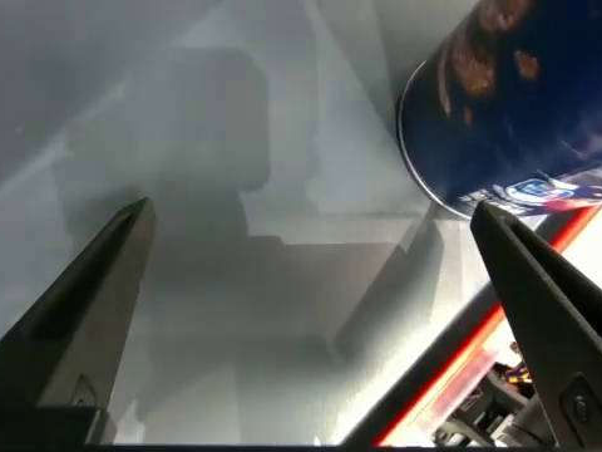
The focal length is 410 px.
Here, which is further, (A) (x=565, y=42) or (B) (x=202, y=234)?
(B) (x=202, y=234)

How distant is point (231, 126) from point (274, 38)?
0.036 meters

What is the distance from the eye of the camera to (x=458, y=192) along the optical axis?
131 mm

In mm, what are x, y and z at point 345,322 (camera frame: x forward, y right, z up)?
(134, 14, -31)

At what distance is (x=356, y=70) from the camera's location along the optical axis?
0.148 meters

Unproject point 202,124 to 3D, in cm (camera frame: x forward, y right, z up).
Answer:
(14.1, -3.4, 3.5)

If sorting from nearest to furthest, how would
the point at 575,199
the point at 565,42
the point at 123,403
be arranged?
the point at 565,42 → the point at 575,199 → the point at 123,403

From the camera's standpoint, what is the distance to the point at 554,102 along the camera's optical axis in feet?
0.265

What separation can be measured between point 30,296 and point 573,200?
0.524 feet

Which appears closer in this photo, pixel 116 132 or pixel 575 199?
pixel 575 199

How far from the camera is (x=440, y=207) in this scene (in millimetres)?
145

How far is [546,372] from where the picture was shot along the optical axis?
9.4cm

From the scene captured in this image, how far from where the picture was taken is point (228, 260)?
0.443 feet

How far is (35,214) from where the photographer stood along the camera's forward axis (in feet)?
0.433

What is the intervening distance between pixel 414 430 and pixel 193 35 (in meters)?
0.156

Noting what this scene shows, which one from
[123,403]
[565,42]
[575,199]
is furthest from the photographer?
[123,403]

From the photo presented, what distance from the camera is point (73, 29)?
0.461 feet

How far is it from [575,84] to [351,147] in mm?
76

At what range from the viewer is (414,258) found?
141 millimetres

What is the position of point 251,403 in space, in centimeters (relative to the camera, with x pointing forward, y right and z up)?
(12.7, -1.5, -5.5)
